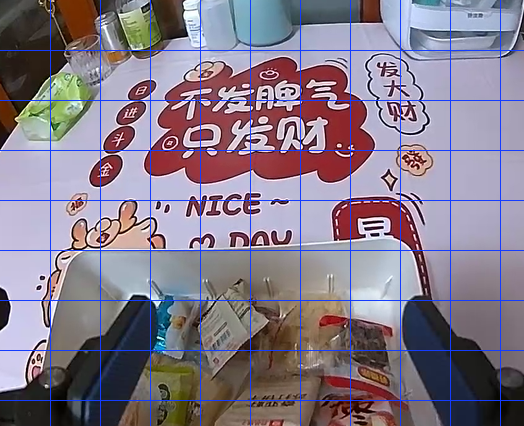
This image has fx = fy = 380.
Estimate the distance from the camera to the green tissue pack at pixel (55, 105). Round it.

~61 centimeters

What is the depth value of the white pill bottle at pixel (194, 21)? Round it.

~67 centimeters

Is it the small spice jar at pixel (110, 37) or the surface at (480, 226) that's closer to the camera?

The surface at (480, 226)

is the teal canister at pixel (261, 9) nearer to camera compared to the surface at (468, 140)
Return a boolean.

False

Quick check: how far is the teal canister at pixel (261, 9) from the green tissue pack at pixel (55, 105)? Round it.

~42 centimeters

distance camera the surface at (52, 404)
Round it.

~7 centimeters

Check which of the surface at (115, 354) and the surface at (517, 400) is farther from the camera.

The surface at (115, 354)

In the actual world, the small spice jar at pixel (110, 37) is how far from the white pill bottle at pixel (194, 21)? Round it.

~19 centimeters

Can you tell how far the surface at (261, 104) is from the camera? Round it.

~57 centimeters

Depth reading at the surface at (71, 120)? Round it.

~62 centimeters

